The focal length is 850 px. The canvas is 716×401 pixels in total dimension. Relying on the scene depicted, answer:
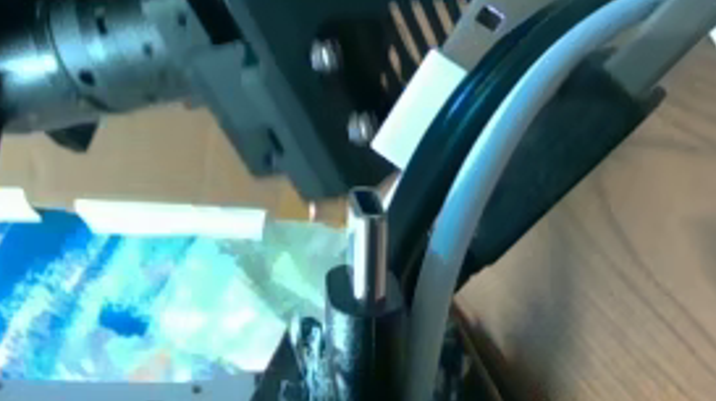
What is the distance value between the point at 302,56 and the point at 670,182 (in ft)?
0.947

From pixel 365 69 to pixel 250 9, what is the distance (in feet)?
0.096

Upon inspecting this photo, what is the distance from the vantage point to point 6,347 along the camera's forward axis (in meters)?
1.098

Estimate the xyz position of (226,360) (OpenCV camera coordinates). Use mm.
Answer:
(-172, 205, 1145)

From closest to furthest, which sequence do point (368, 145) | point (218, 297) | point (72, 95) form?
point (368, 145), point (72, 95), point (218, 297)

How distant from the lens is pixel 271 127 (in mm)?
192

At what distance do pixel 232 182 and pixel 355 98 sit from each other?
899mm

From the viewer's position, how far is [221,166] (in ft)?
3.475

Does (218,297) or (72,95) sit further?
(218,297)

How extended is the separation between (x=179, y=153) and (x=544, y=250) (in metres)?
0.608

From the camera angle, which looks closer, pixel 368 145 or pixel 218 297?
pixel 368 145

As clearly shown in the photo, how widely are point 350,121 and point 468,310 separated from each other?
0.494m

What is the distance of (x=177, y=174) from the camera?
105.2 centimetres

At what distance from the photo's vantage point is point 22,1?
0.243 metres

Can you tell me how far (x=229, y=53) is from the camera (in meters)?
0.186

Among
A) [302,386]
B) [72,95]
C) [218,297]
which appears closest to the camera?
[302,386]

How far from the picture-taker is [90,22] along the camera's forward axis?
0.230 m

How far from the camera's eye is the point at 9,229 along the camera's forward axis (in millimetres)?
1076

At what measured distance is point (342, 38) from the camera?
179 millimetres

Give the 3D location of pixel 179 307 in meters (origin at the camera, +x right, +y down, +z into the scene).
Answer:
(-0.231, 0.136, 1.126)

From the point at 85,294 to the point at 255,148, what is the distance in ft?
3.185

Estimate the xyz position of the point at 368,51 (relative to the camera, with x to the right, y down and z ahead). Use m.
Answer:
(0.002, -0.033, 0.182)
